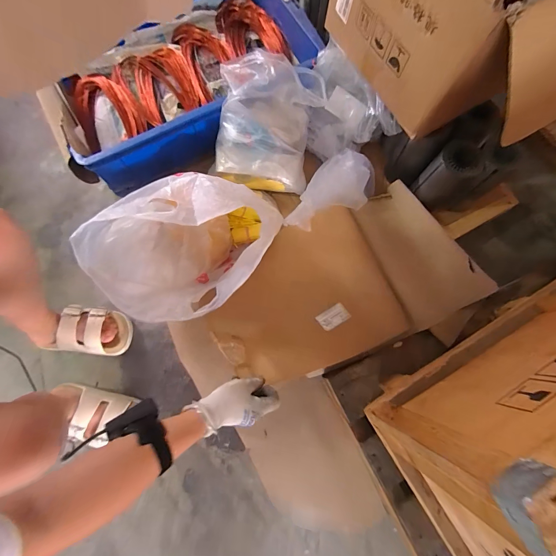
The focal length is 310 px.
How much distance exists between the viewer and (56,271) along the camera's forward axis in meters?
0.934

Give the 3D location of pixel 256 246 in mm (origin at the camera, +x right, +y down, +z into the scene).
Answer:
(-42, -61, 596)

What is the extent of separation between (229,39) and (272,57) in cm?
29.1

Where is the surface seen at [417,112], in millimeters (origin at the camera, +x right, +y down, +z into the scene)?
(270, -321, 601)

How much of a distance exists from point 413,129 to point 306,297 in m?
0.442

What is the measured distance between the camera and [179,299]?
0.648 m

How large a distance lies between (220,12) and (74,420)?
115.8 cm

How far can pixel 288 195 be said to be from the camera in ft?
2.691

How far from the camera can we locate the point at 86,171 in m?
0.729

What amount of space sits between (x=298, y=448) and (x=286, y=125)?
0.813m

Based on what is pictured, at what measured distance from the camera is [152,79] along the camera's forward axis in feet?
2.685

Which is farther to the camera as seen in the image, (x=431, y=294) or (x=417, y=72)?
(x=431, y=294)

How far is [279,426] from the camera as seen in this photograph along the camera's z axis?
843 mm

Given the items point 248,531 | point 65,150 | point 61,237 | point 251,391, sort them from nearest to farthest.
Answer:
point 251,391 < point 65,150 < point 248,531 < point 61,237

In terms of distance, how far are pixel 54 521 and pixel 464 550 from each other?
2.052ft

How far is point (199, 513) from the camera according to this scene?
77.6 cm

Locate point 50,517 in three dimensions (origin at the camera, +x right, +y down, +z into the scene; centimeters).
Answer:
(-22.3, 23.4, 30.3)

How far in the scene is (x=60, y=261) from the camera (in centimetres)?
93.6

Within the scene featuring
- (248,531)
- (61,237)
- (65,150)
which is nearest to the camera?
(65,150)

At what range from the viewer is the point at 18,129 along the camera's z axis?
1064 mm

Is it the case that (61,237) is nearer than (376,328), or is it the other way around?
(376,328)

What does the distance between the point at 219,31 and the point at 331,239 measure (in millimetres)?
677

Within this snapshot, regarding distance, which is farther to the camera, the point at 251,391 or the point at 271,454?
the point at 271,454
